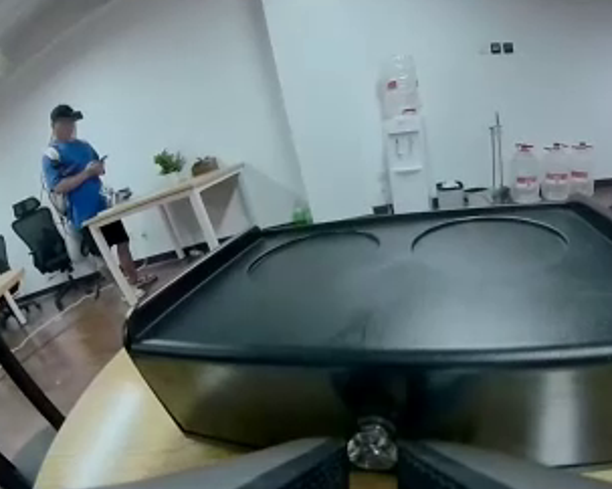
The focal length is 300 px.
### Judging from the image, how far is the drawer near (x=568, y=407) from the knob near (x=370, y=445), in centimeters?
around 7.2 cm

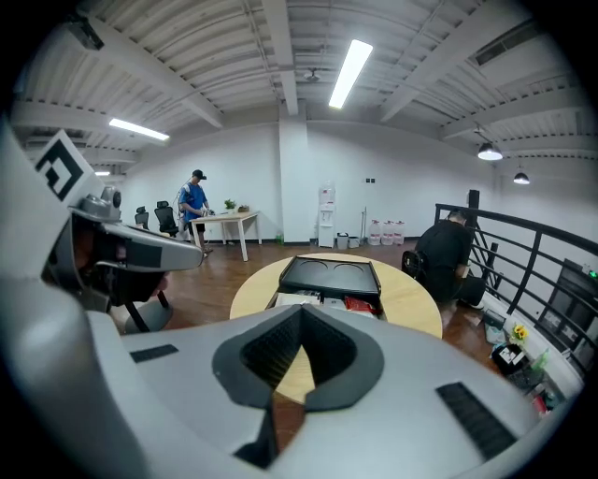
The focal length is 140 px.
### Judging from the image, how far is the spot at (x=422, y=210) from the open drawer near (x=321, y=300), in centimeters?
around 380.4 cm

